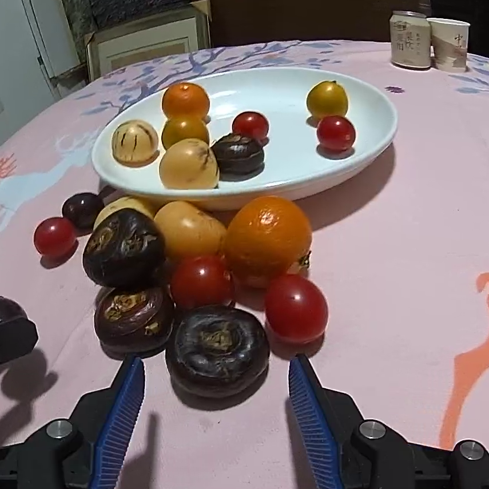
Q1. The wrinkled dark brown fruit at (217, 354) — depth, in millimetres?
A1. 139 millimetres

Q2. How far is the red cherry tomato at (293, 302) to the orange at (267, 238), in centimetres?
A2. 3.2 centimetres

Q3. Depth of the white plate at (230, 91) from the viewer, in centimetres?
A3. 35.9 centimetres

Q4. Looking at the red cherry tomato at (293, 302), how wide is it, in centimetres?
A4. 2.7 centimetres

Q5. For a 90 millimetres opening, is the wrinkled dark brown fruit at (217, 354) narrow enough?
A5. yes

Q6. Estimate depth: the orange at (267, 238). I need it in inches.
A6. 6.2 inches

